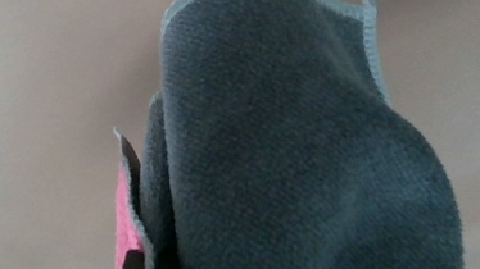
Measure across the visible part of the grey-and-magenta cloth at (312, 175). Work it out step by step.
Actual span ≈ 10.5 cm
Edge pixels: (147, 125), (459, 221)
Span in the image = √((459 − 147)² + (221 − 125)²) = 326 px
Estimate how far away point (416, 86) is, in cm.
40.8
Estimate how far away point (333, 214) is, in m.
0.14
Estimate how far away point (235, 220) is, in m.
0.14
